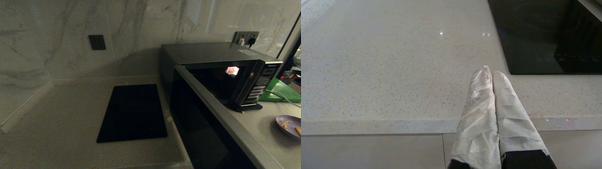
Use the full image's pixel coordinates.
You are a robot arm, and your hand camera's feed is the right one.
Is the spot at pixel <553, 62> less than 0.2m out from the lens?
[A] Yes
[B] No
[B]
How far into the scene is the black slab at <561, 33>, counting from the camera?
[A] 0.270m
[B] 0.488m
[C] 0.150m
[B]
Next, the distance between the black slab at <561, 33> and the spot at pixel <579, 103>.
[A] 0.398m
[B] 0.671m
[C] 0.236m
[C]
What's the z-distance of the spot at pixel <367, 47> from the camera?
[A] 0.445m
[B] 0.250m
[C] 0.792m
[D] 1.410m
[A]
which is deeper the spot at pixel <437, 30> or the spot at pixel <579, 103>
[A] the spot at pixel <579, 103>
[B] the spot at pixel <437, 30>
[B]
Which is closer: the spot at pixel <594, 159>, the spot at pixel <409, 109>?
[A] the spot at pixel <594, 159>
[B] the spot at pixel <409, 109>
[B]
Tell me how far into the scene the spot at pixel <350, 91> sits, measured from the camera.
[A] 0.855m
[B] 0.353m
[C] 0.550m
[B]
